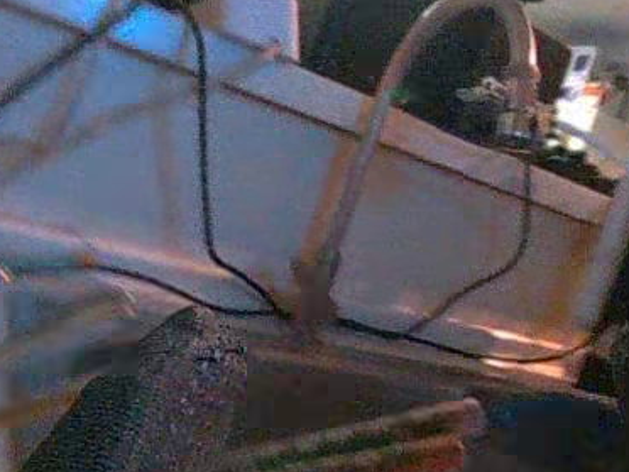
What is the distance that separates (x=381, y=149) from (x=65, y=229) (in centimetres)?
30.4

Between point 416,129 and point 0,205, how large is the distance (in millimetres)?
381

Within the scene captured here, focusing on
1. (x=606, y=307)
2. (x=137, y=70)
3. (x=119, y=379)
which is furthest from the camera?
(x=606, y=307)

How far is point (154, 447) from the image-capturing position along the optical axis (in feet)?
0.233

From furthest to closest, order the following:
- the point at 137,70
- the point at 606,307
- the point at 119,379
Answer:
the point at 606,307, the point at 137,70, the point at 119,379

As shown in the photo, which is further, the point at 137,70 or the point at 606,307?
the point at 606,307

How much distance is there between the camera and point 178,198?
2.009 ft

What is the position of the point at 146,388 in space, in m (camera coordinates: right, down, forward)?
(-0.018, 0.016, 0.074)

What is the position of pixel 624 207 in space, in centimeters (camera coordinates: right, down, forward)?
(33.9, -3.1, 73.3)

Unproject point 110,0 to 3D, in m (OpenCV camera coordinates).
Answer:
(-0.154, -0.177, 0.546)

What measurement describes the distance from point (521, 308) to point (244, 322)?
14.60 inches

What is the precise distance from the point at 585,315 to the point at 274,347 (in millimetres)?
354

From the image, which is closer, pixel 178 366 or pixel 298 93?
pixel 178 366

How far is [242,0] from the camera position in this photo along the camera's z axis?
1.891 ft

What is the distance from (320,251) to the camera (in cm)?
64.3

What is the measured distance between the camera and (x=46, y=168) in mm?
561

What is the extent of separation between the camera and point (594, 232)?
84.1 cm

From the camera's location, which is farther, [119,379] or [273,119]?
[273,119]

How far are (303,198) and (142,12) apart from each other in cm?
21.4

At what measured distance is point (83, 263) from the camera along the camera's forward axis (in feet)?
1.933

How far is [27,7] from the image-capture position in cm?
52.3

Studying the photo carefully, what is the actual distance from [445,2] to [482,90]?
0.414 feet

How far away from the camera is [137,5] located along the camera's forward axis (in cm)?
55.4
